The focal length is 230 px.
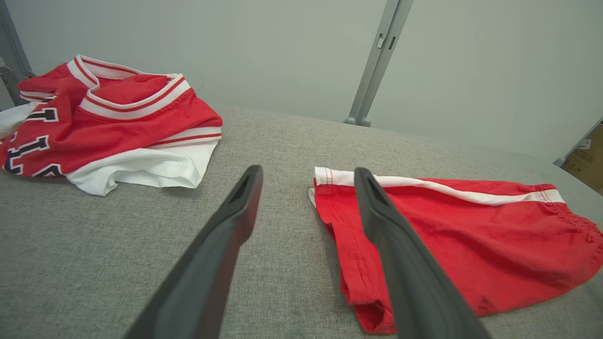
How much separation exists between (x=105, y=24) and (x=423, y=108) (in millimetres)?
882

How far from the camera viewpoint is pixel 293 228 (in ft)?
0.664

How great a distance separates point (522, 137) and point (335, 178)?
954 mm

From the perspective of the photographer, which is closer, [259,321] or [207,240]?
[207,240]

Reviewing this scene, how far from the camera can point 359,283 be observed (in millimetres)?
164

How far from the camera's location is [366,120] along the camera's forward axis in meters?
0.721

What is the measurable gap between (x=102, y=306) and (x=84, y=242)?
2.08 inches

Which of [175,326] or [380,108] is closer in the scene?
[175,326]

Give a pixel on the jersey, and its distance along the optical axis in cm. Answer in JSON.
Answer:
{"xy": [109, 122], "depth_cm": 20.8}

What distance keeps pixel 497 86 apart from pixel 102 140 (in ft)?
3.078

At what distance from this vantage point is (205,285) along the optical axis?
6.0 cm

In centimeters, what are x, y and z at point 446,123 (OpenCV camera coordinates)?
(48.3, -12.8, 74.6)

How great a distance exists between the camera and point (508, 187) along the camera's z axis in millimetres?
298

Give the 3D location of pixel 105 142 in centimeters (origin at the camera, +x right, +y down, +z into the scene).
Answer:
(-17.1, -1.7, 19.4)

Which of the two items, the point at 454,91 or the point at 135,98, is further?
the point at 454,91

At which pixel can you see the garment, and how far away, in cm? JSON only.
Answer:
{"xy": [470, 235], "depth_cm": 21.6}

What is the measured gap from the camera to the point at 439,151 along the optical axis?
1.230ft

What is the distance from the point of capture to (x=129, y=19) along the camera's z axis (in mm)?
501

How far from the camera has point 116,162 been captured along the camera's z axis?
0.194 metres
